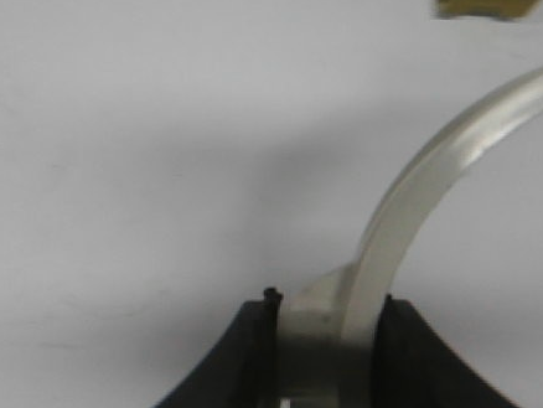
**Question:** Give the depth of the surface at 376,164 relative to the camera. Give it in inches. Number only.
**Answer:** 9.2

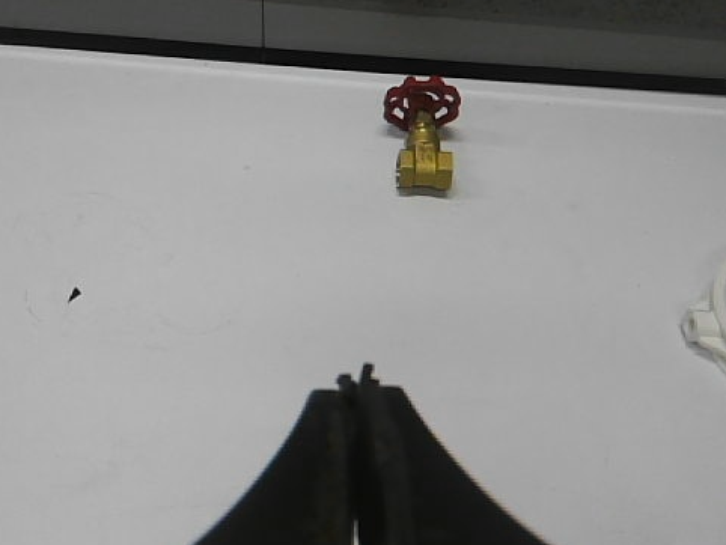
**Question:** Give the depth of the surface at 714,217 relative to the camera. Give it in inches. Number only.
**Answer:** 19.1

